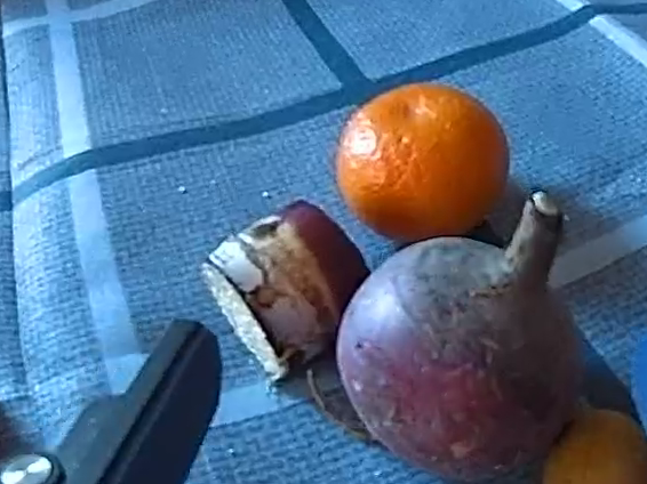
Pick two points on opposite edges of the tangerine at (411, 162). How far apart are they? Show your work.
Actual size ≈ 4.7 cm
Endpoints: (336, 174), (507, 148)
Size in pixels = √((507 - 336)² + (174 - 148)²) = 173 px
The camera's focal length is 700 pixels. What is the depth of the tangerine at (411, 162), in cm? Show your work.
Distance = focal length × actual size / size in pixels = 700 × 4.7 / 173 = 19.0 cm
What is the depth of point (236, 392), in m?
0.160
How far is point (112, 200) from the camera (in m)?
0.206
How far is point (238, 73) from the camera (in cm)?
26.6
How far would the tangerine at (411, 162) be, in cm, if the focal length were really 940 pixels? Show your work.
Distance = focal length × actual size / size in pixels = 940 × 4.7 / 173 = 25.5 cm
